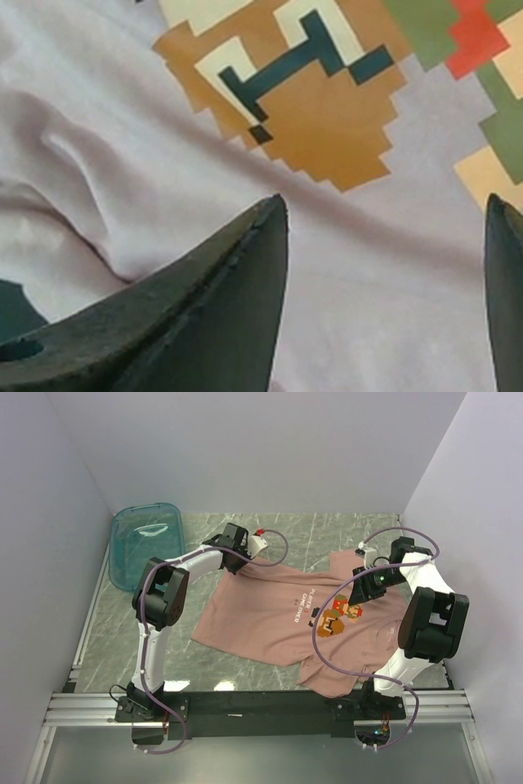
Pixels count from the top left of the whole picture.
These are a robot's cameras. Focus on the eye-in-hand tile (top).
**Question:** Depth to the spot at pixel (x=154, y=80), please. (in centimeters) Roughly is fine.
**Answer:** around 29 cm

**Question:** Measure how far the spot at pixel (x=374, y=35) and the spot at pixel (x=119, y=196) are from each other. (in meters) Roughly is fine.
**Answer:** around 0.15 m

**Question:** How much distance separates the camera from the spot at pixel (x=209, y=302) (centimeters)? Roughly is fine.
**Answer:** around 10 cm

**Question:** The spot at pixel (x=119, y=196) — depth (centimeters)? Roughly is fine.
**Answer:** around 33 cm

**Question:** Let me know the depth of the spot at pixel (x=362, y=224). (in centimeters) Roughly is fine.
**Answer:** around 26 cm

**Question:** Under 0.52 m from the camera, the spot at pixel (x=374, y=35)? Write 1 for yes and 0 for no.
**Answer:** 1

